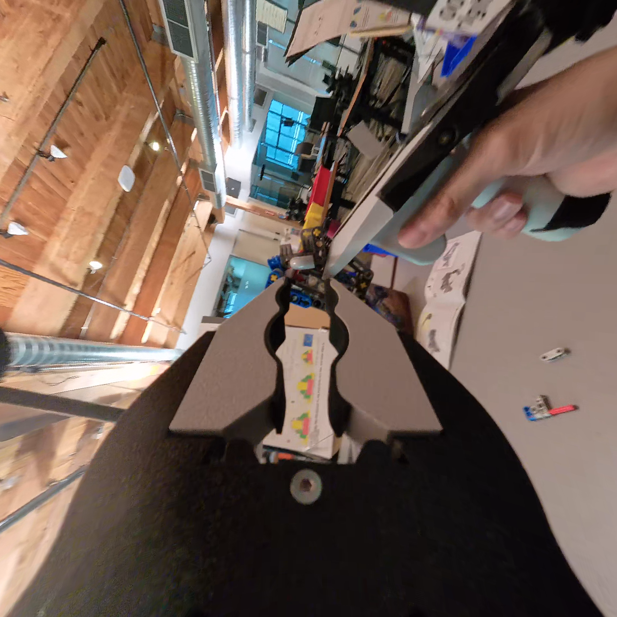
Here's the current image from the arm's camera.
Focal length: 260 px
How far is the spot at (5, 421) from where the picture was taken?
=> Roughly 216.9 cm
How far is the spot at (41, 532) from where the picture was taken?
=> Roughly 409.1 cm
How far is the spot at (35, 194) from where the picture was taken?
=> Roughly 257.1 cm
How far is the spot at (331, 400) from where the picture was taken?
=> Roughly 7.9 cm
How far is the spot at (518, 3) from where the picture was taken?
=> Roughly 10.8 cm
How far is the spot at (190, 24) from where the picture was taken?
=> Roughly 287.2 cm
